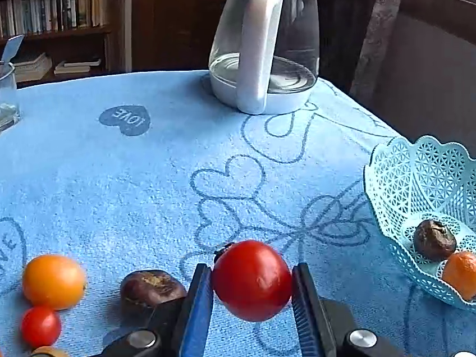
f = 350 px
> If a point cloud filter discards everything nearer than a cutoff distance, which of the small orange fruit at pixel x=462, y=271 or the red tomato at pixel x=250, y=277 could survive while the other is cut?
the small orange fruit
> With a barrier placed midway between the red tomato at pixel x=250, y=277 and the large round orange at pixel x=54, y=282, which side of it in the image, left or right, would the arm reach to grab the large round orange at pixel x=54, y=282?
left
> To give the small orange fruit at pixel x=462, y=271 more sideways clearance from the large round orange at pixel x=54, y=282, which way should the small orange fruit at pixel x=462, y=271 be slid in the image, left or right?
right
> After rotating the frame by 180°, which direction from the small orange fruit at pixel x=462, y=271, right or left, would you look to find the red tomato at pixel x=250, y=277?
right
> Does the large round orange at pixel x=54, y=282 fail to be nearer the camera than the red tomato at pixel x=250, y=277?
yes
